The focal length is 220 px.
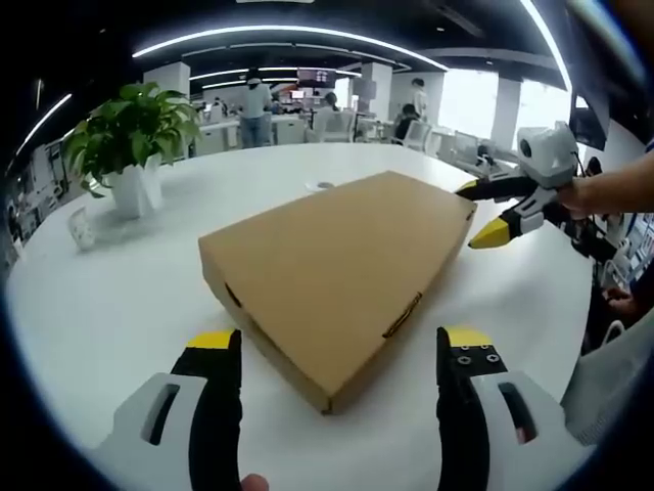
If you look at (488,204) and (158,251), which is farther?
(488,204)

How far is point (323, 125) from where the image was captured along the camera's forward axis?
2624 millimetres

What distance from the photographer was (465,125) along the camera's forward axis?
13.459 ft

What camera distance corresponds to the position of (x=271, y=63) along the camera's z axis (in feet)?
15.259

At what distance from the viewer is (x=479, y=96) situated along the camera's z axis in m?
3.496

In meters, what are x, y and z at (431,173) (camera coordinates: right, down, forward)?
(0.342, -0.227, 0.698)

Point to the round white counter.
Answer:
(111,297)

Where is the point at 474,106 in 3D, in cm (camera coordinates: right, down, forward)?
(335.0, -313.8, 372.5)

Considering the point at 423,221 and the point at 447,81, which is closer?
the point at 423,221

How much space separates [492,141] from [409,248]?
17.063ft

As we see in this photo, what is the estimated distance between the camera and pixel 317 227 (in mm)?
175

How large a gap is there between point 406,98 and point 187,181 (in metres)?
6.759

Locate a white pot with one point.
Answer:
(136, 191)

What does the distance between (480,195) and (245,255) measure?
0.306 m

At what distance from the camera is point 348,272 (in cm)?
13.6

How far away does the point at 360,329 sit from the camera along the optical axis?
0.333ft

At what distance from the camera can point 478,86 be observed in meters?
3.396

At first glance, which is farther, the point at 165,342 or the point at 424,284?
the point at 165,342

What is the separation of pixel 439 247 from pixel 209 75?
7.029 meters
